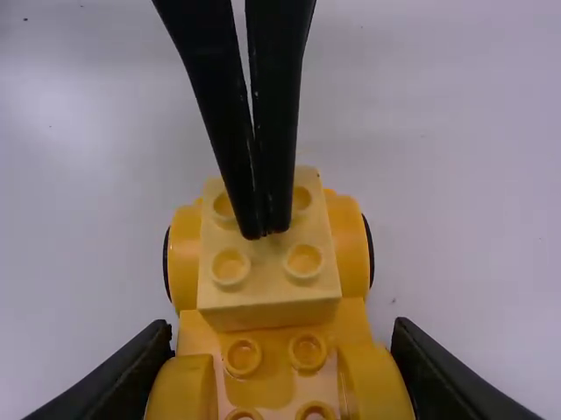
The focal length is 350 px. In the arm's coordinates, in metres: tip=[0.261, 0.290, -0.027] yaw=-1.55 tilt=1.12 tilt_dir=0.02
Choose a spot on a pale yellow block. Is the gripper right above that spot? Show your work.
Pale yellow block: at (264, 288)
Going straight down, the gripper lands at: (284, 339)
Gap right in the picture ≈ -0.004 m
Gap up in the picture ≈ 0.002 m
Picture right, in the arm's axes = (cos(yaw), sin(yaw)) = (cos(-1.55), sin(-1.55)) = (0.021, -1.000)
Picture up, in the arm's axes = (-sin(yaw), cos(yaw)) = (1.000, 0.021)
Move = gap right × picture right + gap up × picture up = -0.004 × (0.021, -1.000) + 0.002 × (1.000, 0.021) = (0.002, 0.004) m
Goal = tip + move = (0.261, 0.290) + (0.002, 0.004) = (0.263, 0.294) m
Length of the move = √(0.002² + 0.004²) = 0.004 m
Lined up (within 0.02 m)? 0.004 < 0.02, so yes
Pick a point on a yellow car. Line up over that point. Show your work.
Yellow car: at (356, 328)
Going straight down, the gripper lands at: (284, 339)
Gap right in the picture ≈ 0.019 m
Gap up in the picture ≈ 0.000 m
Picture right, in the arm's axes = (cos(yaw), sin(yaw)) = (cos(-1.55), sin(-1.55)) = (0.021, -1.000)
Picture up, in the arm's axes = (-sin(yaw), cos(yaw)) = (1.000, 0.021)
Move = gap right × picture right + gap up × picture up = 0.019 × (0.021, -1.000) + 0.000 × (1.000, 0.021) = (0.000, -0.019) m
Goal = tip + move = (0.261, 0.290) + (0.000, -0.019) = (0.261, 0.271) m
Length of the move = √(0.000² + (-0.019)²) = 0.019 m
Lined up to begin with (within 0.02 m)? 0.019 < 0.02, so yes
